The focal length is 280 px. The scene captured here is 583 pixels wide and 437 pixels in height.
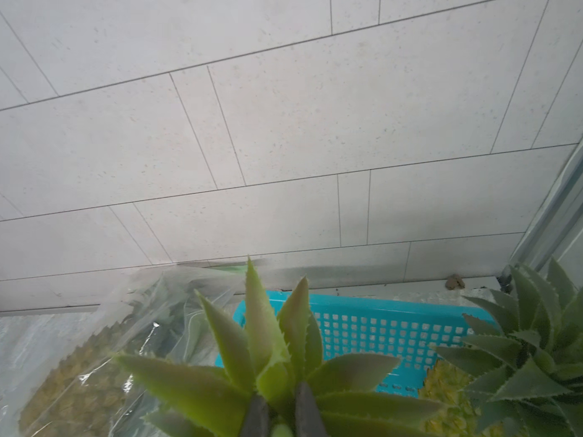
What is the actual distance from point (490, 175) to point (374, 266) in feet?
0.61

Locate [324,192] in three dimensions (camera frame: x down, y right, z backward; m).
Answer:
(-0.028, 0.040, -0.353)

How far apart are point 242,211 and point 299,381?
295 mm

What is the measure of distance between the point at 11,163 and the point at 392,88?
1.398 ft

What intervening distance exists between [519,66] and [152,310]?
0.47 metres

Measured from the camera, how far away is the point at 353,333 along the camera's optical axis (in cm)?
34.7

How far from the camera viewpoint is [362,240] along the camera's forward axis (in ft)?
1.33

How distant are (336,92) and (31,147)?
13.22 inches

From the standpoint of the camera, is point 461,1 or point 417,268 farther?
point 417,268

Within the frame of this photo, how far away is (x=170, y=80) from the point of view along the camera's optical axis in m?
0.27

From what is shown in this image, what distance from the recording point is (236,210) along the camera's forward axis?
0.37 m

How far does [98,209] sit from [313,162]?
0.947ft

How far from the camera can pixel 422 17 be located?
0.24 m

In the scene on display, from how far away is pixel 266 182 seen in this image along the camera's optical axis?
34.1cm

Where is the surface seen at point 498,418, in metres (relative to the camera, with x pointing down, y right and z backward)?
(0.119, 0.132, -0.179)

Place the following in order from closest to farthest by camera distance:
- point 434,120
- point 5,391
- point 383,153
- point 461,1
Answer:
point 461,1
point 434,120
point 383,153
point 5,391

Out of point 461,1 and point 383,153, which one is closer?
point 461,1

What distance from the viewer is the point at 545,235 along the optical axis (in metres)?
0.35

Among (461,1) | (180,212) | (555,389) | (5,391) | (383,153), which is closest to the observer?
(555,389)

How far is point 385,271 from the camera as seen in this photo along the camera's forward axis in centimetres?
44.9

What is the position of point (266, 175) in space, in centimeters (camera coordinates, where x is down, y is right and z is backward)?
(-4.6, -3.1, -33.4)

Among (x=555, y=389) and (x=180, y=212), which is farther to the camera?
(x=180, y=212)

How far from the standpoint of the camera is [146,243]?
0.41 m
